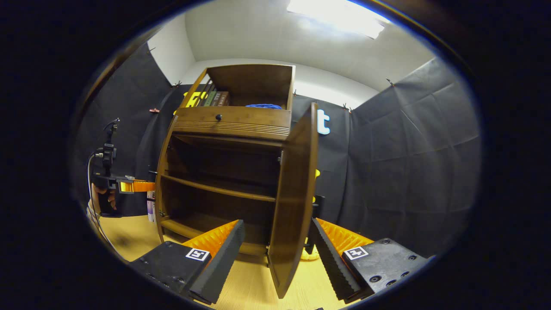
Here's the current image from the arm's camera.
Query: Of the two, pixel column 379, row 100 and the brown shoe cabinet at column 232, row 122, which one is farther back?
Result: Pixel column 379, row 100 is more distant.
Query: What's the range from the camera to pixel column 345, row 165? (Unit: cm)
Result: The depth is 113.0 centimeters.
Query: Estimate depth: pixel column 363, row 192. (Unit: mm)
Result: Depth: 871 millimeters.
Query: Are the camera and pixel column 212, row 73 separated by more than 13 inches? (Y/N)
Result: Y
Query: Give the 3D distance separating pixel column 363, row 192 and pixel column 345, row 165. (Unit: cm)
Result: 34.5 centimeters or so.
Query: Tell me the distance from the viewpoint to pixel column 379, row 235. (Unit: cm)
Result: I'd estimate 56.6 centimeters.
